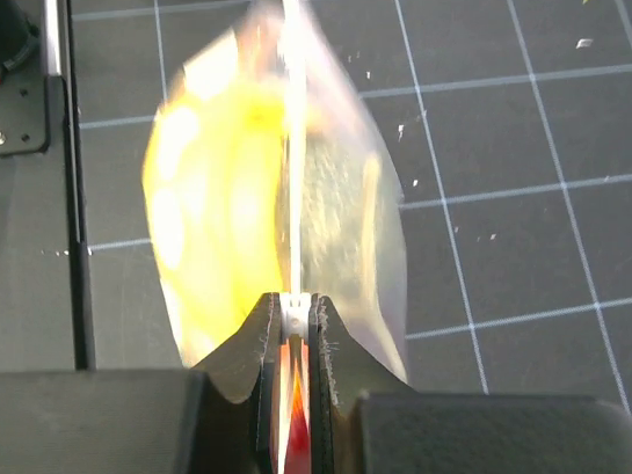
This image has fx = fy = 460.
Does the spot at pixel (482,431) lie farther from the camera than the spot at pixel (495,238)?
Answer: Nope.
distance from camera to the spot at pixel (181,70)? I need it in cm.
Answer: 38.7
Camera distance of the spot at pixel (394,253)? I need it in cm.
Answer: 36.5
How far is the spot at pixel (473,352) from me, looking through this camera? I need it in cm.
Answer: 35.2
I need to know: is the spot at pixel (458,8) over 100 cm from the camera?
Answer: Nope.
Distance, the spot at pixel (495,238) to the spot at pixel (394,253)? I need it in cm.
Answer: 8.6
